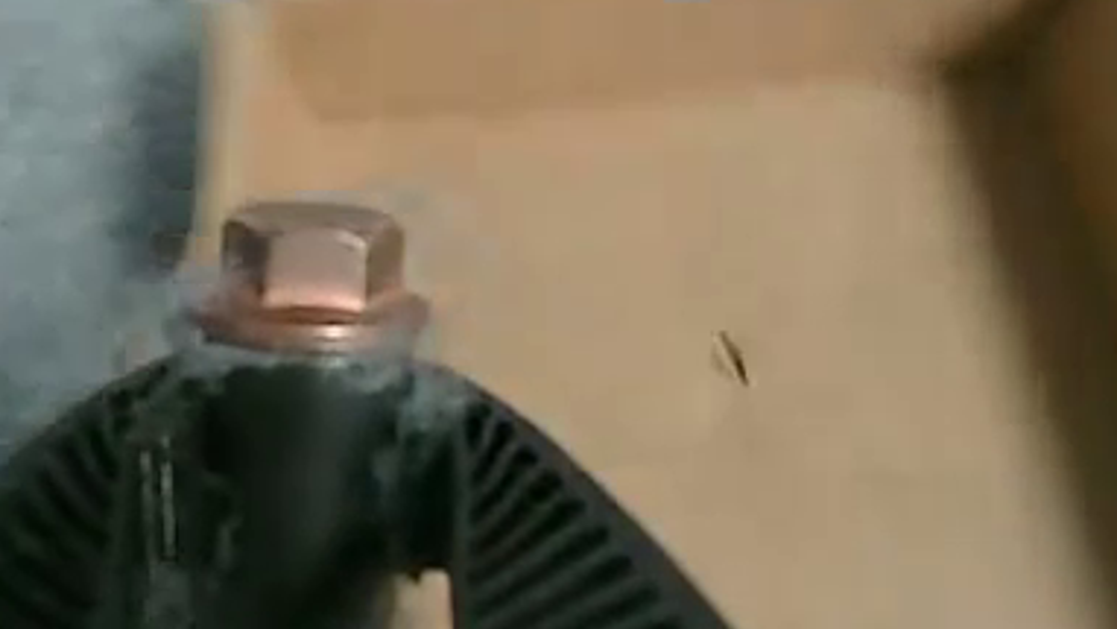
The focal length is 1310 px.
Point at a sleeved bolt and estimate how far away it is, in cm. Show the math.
Location: (317, 276)
Endpoints: (217, 276), (404, 276)
Size in pixels = 404 - 217 = 187 px
Actual size: about 1.7 cm
Depth = focal length * actual size / size in pixels = 1310 * 1.7 / 187 = 11.9 cm
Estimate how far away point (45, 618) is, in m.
0.09
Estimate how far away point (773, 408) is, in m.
0.23
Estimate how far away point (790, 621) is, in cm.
20.7
